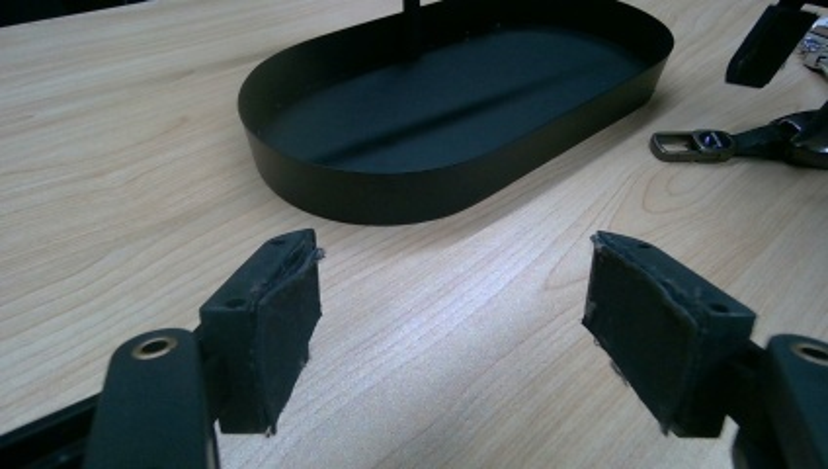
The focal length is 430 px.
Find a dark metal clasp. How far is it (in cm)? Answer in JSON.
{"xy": [700, 145], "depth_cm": 23.0}
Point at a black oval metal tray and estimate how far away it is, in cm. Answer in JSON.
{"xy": [407, 112], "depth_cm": 26.2}
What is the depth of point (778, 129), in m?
0.230
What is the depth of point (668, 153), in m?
0.230
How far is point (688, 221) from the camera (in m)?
0.200
